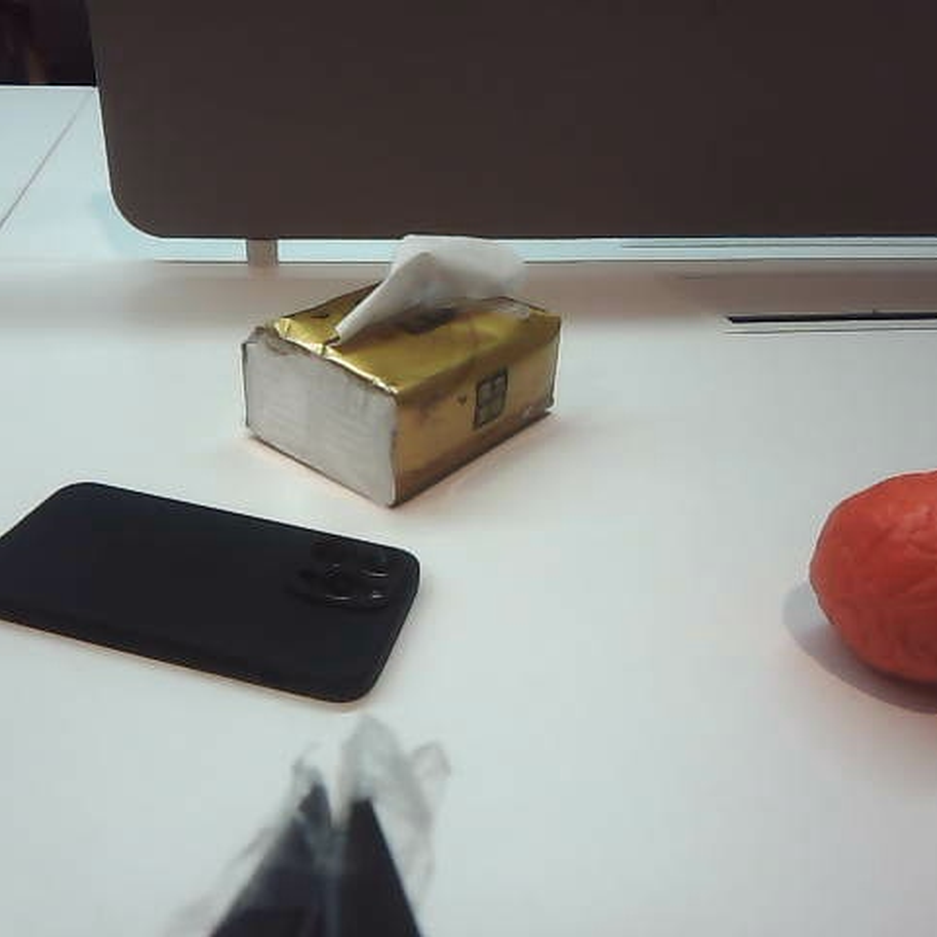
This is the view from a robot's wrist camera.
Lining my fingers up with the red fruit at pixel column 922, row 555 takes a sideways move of 0.170 metres to the right.
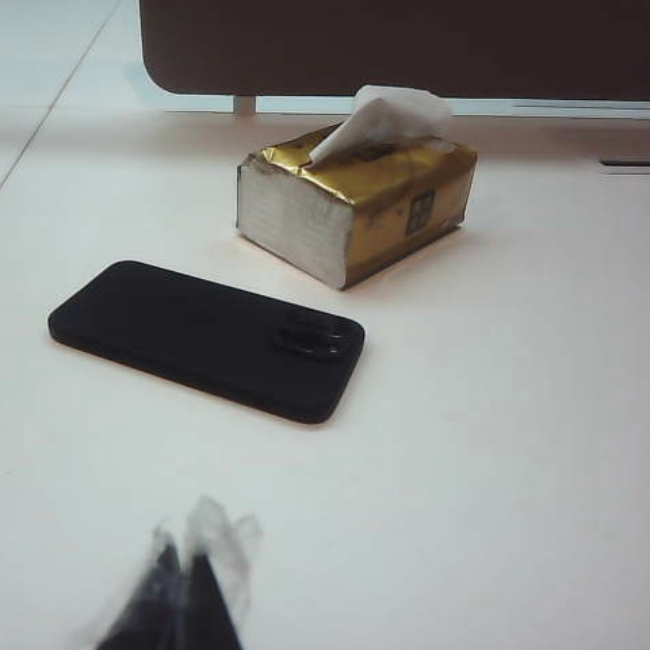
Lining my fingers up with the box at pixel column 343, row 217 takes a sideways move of 0.065 metres to the right.
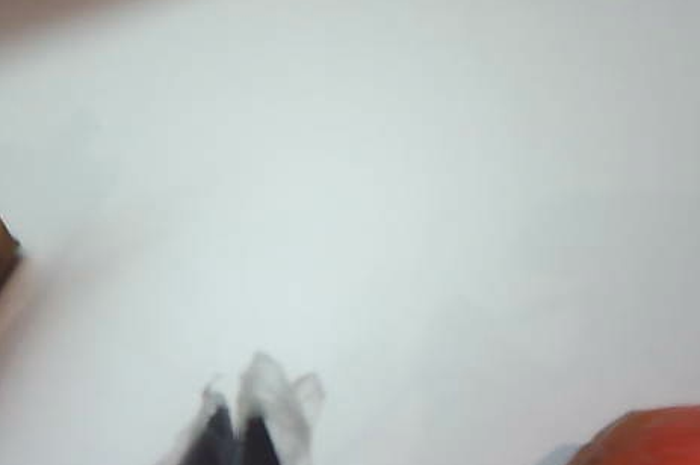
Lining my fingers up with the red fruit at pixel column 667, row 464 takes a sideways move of 0.073 metres to the right.
